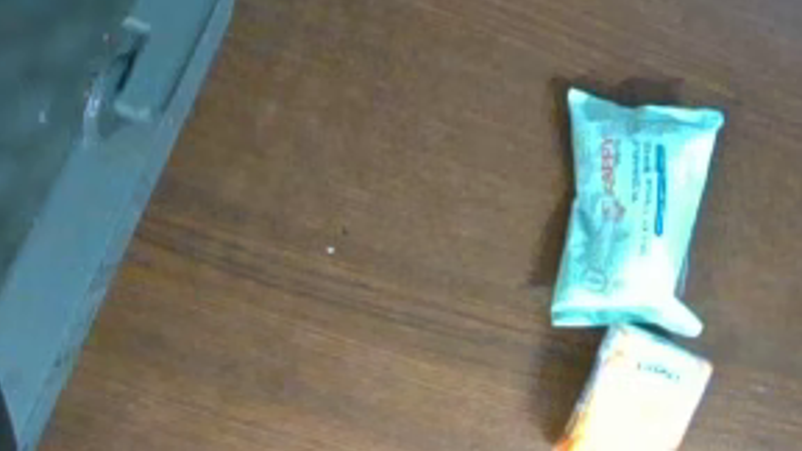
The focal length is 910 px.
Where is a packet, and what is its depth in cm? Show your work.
Position in the image: (644, 146)
Endpoints: (627, 322), (646, 105)
Span in the image = √((646 − 627)² + (322 − 105)²) = 218 px
Physical span ≈ 11.8 cm
Distance from the camera = focal length × physical span / span in the image = 910 × 11.8 / 218 = 49.3 cm
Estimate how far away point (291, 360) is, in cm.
45.9
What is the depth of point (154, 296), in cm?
45.4
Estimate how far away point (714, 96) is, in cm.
53.3
